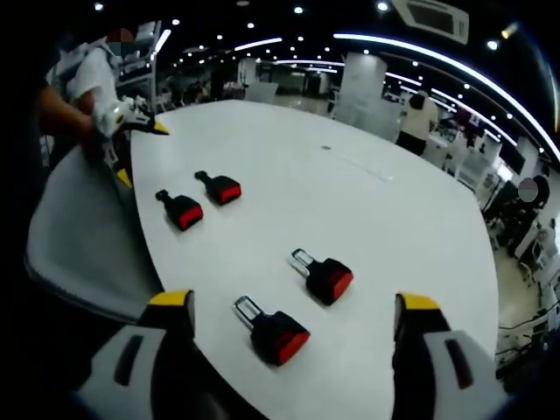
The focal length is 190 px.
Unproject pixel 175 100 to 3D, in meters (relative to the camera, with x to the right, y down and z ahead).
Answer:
(-2.872, -2.978, 3.501)

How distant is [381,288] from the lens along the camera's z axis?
0.23m

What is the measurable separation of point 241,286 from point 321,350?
5.02 inches

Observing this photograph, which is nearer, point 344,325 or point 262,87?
point 344,325

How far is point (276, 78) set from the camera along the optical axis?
15.952 ft

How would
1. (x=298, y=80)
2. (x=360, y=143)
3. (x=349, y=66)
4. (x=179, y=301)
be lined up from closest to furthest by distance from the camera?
1. (x=179, y=301)
2. (x=360, y=143)
3. (x=349, y=66)
4. (x=298, y=80)

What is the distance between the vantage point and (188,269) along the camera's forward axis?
0.23 metres

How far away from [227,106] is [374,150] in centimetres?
122.9

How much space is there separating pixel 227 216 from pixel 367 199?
32.0 centimetres

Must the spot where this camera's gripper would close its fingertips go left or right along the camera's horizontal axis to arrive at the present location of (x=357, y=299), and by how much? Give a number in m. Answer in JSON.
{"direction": "right", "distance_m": 0.093}

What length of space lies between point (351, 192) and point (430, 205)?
29.7cm

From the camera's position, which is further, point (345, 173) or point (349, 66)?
point (349, 66)

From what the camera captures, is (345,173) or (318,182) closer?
(318,182)

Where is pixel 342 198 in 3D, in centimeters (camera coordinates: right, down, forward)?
(12.7, -3.7, 40.2)

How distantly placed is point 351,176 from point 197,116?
103.5cm

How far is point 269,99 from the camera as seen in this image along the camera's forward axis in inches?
61.62

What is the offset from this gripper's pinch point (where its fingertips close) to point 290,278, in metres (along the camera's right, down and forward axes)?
(0.003, 0.024, 0.113)

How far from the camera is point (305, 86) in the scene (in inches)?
192.04

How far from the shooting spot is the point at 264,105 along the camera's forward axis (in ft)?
4.71

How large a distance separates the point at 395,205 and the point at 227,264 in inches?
16.20

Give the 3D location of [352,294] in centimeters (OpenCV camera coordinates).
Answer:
(9.1, 10.9, 22.6)

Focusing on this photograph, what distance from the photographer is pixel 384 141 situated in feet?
3.22

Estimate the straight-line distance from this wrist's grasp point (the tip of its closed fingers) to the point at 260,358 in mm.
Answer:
101

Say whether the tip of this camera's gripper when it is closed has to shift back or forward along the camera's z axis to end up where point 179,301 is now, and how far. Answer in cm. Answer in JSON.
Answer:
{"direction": "back", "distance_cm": 5.6}

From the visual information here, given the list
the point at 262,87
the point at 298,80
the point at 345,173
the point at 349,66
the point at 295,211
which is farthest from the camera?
the point at 298,80

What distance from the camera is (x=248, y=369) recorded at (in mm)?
141

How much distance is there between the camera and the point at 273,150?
576mm
